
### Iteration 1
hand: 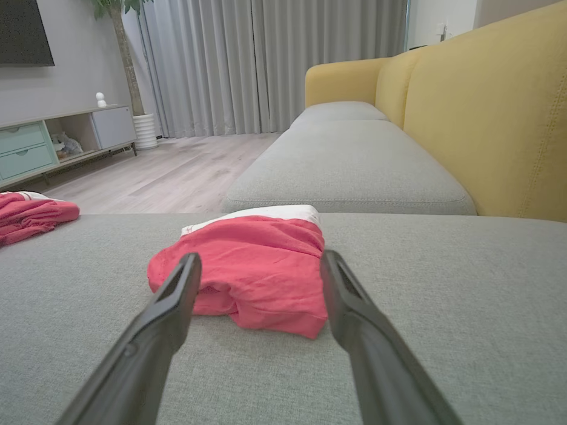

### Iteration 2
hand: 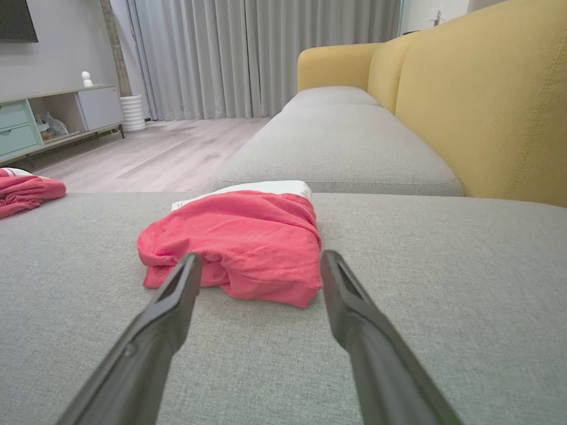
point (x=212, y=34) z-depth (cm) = 345.7
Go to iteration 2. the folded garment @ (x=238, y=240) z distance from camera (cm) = 24.9
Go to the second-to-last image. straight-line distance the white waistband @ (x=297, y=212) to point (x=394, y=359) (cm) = 27.6
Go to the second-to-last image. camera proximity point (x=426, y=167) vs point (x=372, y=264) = point (x=372, y=264)
